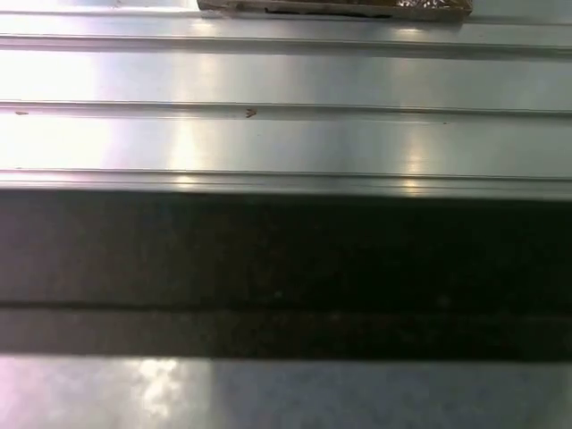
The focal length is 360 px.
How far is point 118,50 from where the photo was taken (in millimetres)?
206

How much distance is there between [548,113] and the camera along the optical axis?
201 millimetres

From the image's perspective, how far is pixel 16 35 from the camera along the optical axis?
0.206 metres

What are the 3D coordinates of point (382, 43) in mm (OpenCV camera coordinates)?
(58, -104, 209)

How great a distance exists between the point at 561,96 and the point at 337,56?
0.132 m

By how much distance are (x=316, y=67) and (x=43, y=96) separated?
0.158m

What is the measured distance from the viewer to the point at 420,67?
0.207m

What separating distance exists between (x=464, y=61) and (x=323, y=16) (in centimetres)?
8.7

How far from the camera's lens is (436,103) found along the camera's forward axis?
202mm

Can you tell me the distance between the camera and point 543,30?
211mm

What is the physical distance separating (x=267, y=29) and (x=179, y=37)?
5.2 centimetres

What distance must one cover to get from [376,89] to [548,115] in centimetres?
10.0

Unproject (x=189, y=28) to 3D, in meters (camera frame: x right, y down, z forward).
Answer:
(-0.056, -0.112, 0.208)

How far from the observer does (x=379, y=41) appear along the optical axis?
0.209 meters

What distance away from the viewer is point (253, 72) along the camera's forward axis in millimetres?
205

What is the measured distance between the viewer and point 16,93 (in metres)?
0.200

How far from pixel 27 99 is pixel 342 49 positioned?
184 millimetres

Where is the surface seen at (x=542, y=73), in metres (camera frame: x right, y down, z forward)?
(0.153, -0.085, 0.207)
